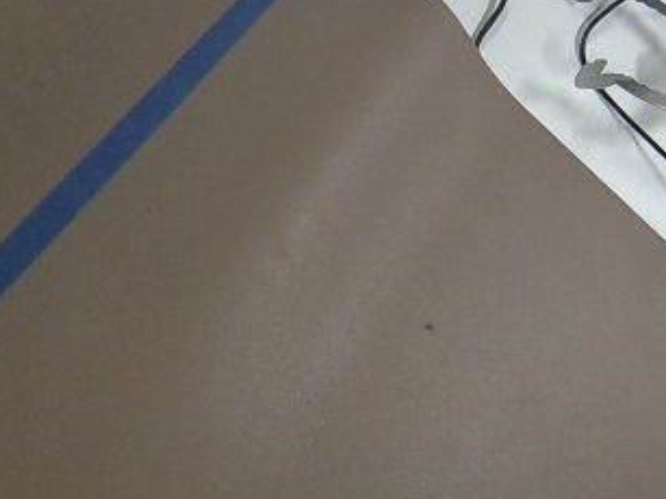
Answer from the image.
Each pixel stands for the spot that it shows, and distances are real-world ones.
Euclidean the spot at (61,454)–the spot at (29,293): 5 cm.
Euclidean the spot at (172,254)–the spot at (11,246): 5 cm.
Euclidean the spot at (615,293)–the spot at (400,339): 11 cm.
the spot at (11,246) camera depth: 31 cm.
